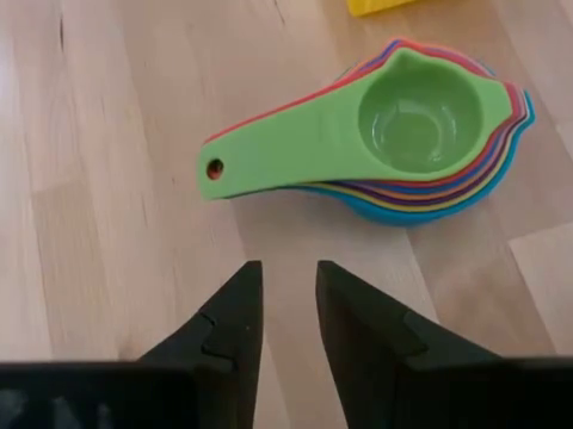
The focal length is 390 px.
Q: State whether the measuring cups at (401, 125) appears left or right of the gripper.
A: Right
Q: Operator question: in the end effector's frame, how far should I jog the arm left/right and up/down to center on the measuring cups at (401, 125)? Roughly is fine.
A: Right 5 centimeters, up 3 centimeters
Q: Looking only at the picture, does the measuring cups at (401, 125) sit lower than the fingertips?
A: No
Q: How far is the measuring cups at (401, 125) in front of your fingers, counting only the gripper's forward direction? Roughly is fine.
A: 8 centimeters
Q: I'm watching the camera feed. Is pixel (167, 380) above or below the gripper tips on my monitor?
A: Below
